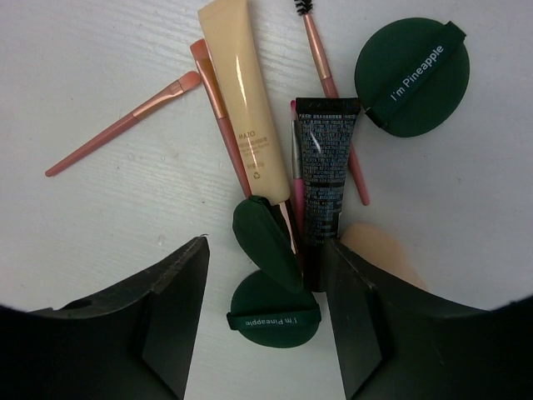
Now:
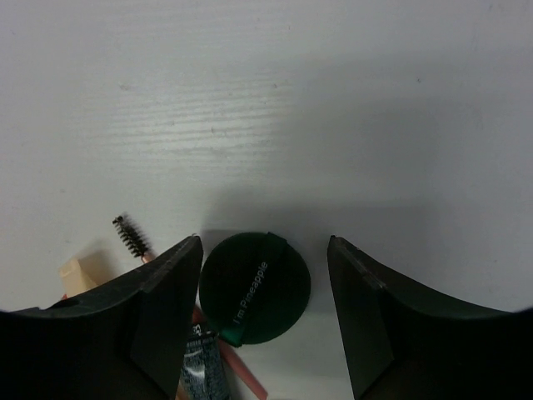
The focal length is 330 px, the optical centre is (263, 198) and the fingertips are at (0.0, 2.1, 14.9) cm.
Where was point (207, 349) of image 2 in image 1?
[348, 124]
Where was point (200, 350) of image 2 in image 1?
[339, 123]
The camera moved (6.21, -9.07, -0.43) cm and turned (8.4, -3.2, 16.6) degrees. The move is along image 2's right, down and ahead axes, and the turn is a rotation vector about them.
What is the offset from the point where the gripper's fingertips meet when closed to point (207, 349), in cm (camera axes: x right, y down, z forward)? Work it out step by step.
Same point in image 1: (348, 124)
Lens distortion: small
With the camera's turn undone = (348, 124) rotated by (-8.4, 3.2, -16.6) degrees = (348, 149)
Parallax in y = 149 - 349 = -200 px
Pixels from centre = 149 - 198 = -49 px
Depth = (focal length × move down - pixels from centre × move ahead) / parallax = (330 × (-9.07) - (-49) × (-0.43)) / (-200) = (-2993.1 - 21.07) / (-200) = -3014.17 / (-200) = 15.1 cm
Right of the camera = (x - centre x) × depth / focal length = (207 - 263) × 15.1 / 330 = -2.6 cm
Down from the camera = (y - centre y) × depth / focal length = (349 - 198) × 15.1 / 330 = 6.9 cm
From the fingertips = (right, down, depth) - fingertips = (-2.6, 6.9, 15.1) - (0.0, 2.1, 14.9) = (-2.6, 4.8, 0.2) cm
Between the fingers? no
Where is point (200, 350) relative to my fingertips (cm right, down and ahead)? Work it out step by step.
Same point in image 1: (339, 123)
Lens distortion: small
With the camera's turn undone = (339, 123) rotated by (-8.4, 3.2, -16.6) degrees = (339, 151)
Parallax in y = 151 - 350 = -199 px
Pixels from centre = 151 - 198 = -47 px
Depth = (focal length × move down - pixels from centre × move ahead) / parallax = (330 × (-9.07) - (-47) × (-0.43)) / (-199) = (-2993.1 - 20.21) / (-199) = -3013.31 / (-199) = 15.1 cm
Right of the camera = (x - centre x) × depth / focal length = (200 - 263) × 15.1 / 330 = -2.9 cm
Down from the camera = (y - centre y) × depth / focal length = (350 - 198) × 15.1 / 330 = 7.0 cm
From the fingertips = (right, down, depth) - fingertips = (-2.9, 7.0, 15.1) - (0.0, 2.1, 14.9) = (-2.9, 4.9, 0.2) cm
Between the fingers? no
